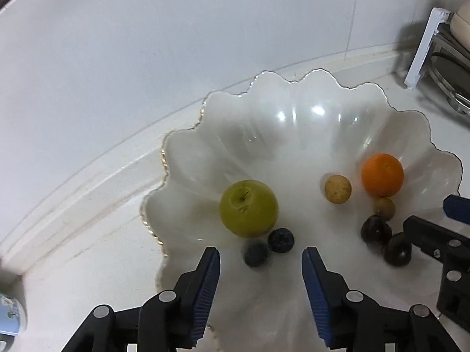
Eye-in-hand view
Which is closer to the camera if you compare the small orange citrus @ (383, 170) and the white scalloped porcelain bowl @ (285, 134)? small orange citrus
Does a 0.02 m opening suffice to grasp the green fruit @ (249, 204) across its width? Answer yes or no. no
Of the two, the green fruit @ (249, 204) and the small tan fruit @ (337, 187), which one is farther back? small tan fruit
